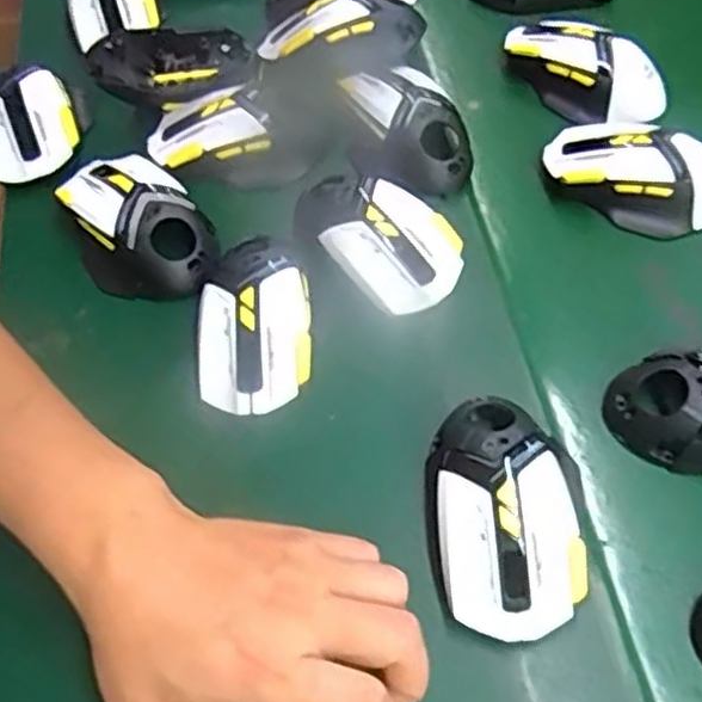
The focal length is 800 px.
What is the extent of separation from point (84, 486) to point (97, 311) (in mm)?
158

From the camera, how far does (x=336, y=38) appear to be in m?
0.55

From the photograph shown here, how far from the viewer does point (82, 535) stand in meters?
0.34

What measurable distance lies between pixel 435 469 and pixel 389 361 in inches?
3.93

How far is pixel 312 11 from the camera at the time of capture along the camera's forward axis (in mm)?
554

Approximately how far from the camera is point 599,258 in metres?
0.50

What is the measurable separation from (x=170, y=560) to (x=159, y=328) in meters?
0.17

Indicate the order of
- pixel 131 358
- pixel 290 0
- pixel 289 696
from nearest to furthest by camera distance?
pixel 289 696
pixel 131 358
pixel 290 0

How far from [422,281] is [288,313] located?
0.261 feet

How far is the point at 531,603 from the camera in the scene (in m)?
0.36

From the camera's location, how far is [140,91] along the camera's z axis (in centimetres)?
53.8

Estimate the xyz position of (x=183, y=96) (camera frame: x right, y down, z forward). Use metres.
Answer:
(-0.113, -0.172, 0.534)

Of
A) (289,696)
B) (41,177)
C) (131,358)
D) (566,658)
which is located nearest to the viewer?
(289,696)

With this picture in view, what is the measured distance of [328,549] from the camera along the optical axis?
0.36 m

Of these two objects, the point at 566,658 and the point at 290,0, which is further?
the point at 290,0

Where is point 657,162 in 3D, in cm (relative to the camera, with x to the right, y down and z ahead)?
(19.1, -11.7, 48.4)

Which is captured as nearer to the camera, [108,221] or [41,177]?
[108,221]

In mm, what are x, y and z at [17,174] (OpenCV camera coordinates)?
(-217, -115, 523)

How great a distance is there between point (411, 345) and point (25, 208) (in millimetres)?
263

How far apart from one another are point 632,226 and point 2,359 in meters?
0.37

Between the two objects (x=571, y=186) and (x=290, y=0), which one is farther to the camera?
(x=290, y=0)

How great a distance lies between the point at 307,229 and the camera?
492 mm

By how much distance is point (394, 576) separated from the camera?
1.153 feet
